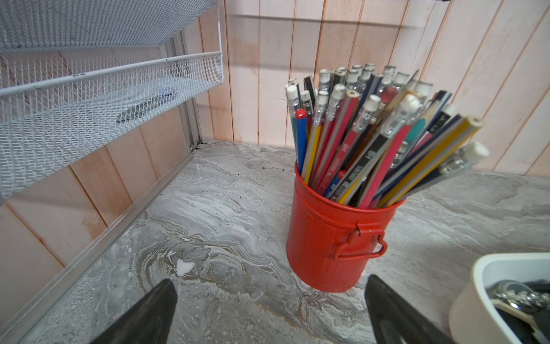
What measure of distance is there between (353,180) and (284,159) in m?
0.28

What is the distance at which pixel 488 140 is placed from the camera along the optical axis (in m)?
0.38

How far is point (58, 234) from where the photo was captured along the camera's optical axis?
233 millimetres

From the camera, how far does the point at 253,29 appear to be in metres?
0.36

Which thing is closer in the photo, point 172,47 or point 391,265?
point 391,265

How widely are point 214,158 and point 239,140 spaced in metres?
0.10

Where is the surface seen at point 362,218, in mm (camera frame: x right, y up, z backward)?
(65, -28, -136)

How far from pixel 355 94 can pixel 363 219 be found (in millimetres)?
80

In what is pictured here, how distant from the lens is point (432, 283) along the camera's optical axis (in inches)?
8.28

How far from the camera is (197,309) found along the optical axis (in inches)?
7.31

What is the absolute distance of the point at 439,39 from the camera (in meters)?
0.33

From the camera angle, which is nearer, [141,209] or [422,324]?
[422,324]

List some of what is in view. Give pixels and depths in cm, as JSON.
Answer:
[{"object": "red pencil cup", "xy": [327, 244], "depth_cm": 16.0}]

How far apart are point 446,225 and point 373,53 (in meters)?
0.29

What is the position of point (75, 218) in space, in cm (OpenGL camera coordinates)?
(-25.2, -5.1, -24.9)

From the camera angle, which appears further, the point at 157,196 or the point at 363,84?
the point at 157,196

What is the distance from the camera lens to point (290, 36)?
0.36m

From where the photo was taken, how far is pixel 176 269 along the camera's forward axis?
21.6 centimetres
